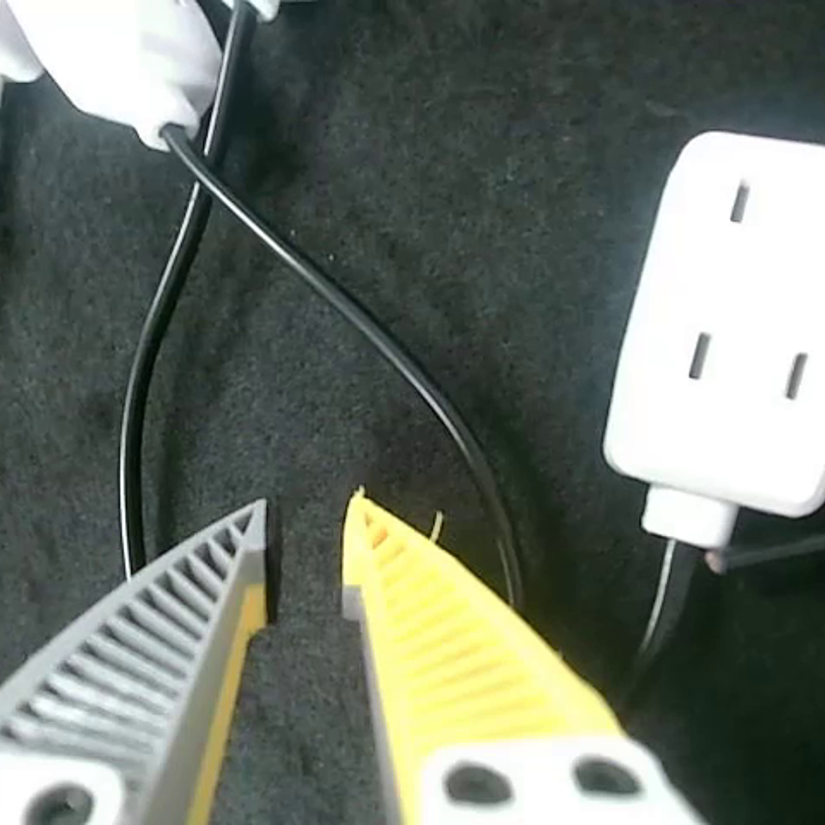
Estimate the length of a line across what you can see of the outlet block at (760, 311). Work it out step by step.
Actual size ≈ 5.6 cm
Edges: (698, 545), (806, 143)
Size in pixels = √((806 − 698)² + (545 − 143)²) = 416 px
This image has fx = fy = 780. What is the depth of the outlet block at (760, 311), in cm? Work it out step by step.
Depth = focal length × actual size ÷ size in pixels = 780 × 5.6 ÷ 416 = 10.5 cm
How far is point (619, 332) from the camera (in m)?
0.13
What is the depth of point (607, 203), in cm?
13.2
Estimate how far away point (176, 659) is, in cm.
9.3
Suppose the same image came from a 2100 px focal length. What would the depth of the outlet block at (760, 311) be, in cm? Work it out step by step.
Depth = focal length × actual size ÷ size in pixels = 2100 × 5.6 ÷ 416 = 28.3 cm
